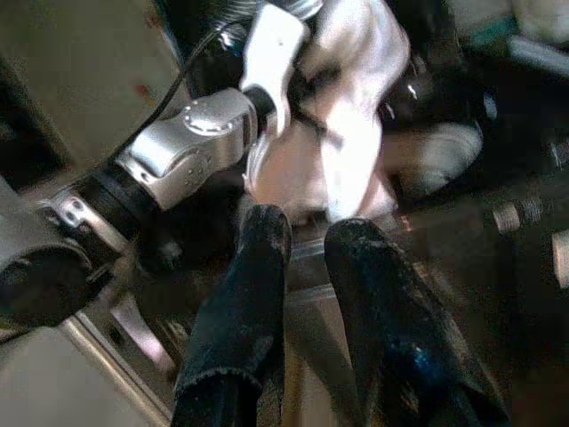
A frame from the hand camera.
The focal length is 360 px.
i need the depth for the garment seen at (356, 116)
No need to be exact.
39 cm from the camera.
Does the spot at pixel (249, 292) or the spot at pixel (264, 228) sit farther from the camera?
My answer is the spot at pixel (264, 228).
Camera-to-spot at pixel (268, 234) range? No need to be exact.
Maybe 9 cm.
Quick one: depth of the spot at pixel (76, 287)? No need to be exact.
Approximately 25 cm.
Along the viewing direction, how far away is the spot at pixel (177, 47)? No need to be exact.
About 62 cm from the camera.
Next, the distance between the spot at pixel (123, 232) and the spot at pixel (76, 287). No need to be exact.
The distance is about 5 cm.
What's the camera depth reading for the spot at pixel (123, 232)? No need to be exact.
The camera is 26 cm from the spot at pixel (123, 232).
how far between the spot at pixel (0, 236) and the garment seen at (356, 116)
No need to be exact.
approx 33 cm
